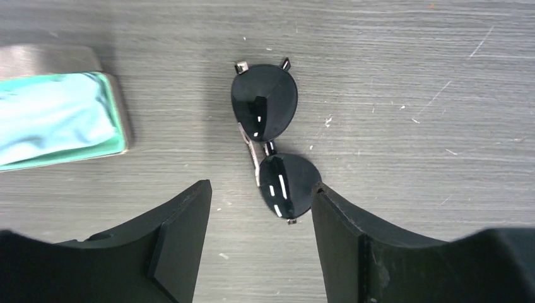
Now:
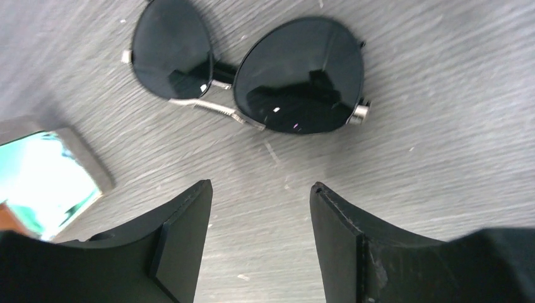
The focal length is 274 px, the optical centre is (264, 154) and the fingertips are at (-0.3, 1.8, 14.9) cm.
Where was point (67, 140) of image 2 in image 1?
[112, 89]
